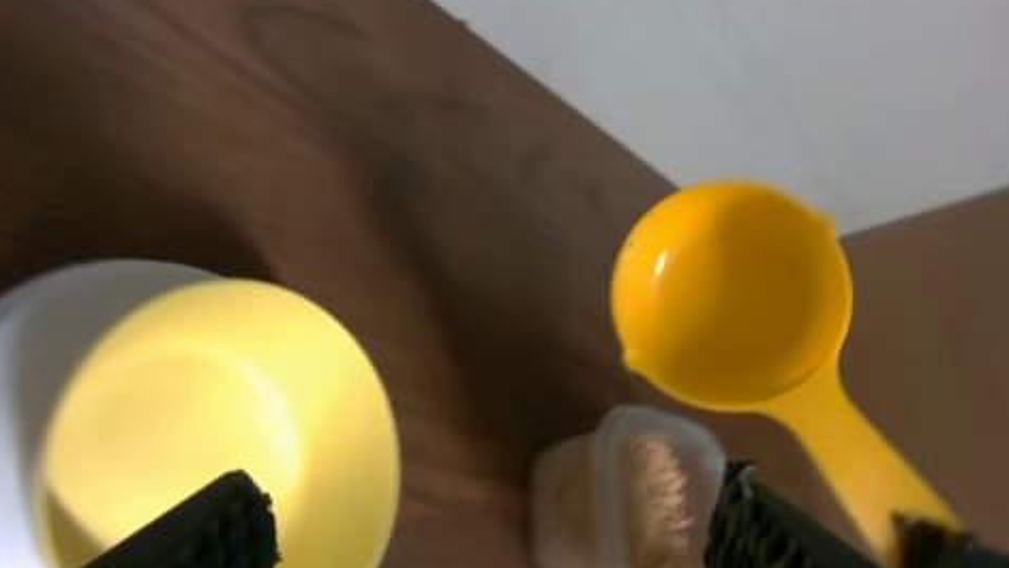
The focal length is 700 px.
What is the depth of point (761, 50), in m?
0.575
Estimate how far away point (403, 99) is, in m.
0.449
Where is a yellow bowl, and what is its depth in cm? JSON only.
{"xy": [228, 382], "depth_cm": 25.7}
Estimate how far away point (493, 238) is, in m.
0.487
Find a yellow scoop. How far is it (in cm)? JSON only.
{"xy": [733, 292], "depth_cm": 20.7}
